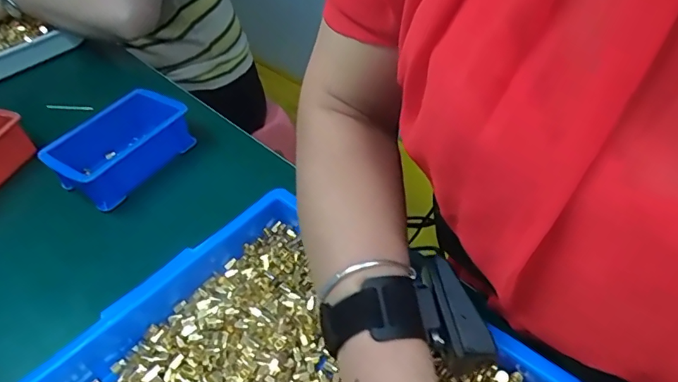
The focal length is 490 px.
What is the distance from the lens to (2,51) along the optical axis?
0.757 meters

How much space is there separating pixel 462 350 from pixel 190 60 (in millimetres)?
867

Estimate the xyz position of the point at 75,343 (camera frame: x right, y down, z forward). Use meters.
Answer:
(-0.201, 0.116, 0.375)

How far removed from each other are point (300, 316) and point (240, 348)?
0.053 meters

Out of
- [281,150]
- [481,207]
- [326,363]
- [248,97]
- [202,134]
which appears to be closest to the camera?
[481,207]

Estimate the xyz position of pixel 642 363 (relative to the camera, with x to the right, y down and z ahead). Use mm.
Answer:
(116, 66, 189)

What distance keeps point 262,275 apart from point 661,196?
33.8 centimetres

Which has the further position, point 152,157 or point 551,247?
point 152,157

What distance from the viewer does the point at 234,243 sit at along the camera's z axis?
0.452 m

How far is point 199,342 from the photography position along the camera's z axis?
1.296 ft

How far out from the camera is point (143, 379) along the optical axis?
37.9 centimetres

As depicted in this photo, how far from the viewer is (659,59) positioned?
139 millimetres

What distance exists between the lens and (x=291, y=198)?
46.9cm

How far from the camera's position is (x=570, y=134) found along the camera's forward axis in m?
0.154

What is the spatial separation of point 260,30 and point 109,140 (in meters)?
0.752

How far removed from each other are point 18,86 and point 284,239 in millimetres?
609

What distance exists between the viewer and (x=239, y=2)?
115.4 centimetres

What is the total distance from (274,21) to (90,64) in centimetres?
59.4

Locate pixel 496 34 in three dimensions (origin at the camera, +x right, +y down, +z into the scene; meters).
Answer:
(0.054, -0.053, 0.168)

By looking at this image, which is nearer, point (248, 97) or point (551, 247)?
point (551, 247)

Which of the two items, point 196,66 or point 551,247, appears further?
point 196,66

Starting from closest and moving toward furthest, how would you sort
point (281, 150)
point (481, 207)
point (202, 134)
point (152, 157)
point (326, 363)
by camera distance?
point (481, 207) → point (326, 363) → point (152, 157) → point (202, 134) → point (281, 150)

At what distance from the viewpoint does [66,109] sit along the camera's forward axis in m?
0.714
